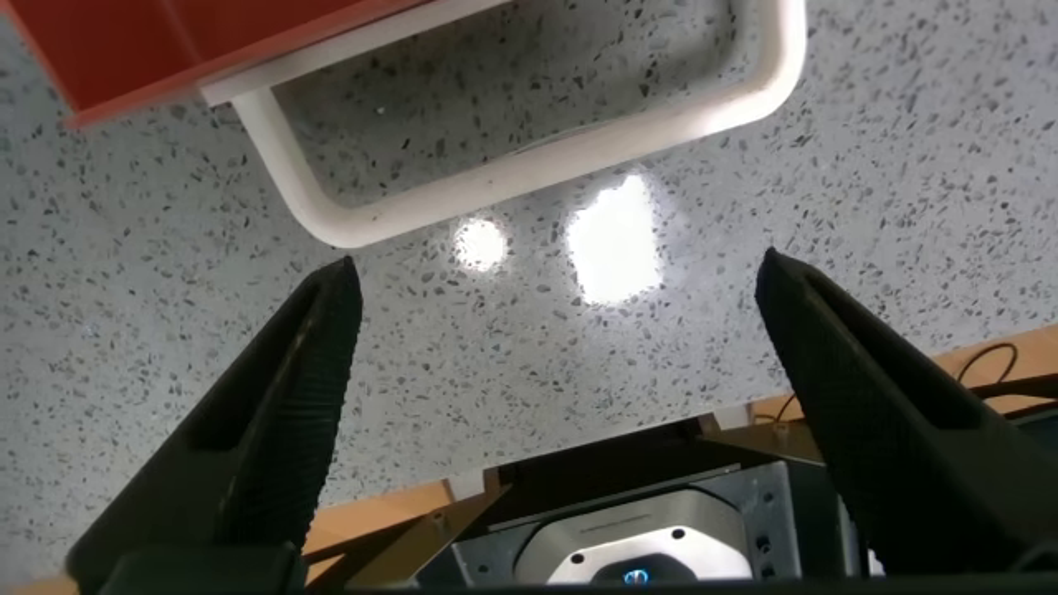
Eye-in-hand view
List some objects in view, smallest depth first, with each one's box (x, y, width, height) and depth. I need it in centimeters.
- red box: [0, 0, 427, 126], 12.4 cm
- white plastic frame: [202, 0, 605, 248], 13.9 cm

